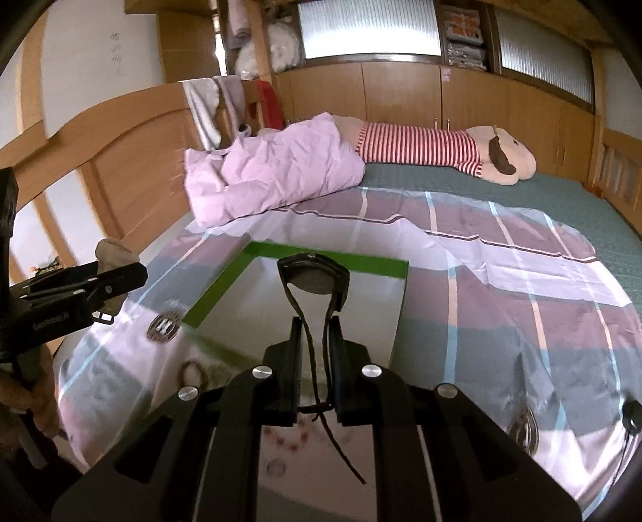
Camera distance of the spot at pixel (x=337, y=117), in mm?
977 mm from the camera.
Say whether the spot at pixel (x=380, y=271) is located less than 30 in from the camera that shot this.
Yes
